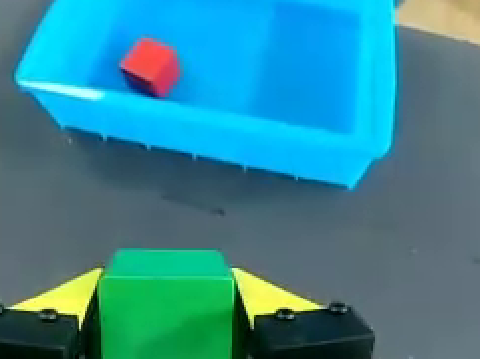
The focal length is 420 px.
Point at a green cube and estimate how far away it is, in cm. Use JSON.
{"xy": [165, 300], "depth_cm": 9.4}
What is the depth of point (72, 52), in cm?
30.4
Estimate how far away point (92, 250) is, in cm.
26.1
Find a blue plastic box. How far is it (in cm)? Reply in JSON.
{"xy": [276, 16], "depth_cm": 32.4}
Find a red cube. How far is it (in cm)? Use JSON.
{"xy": [149, 66], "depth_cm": 28.6}
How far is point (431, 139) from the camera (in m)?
0.26
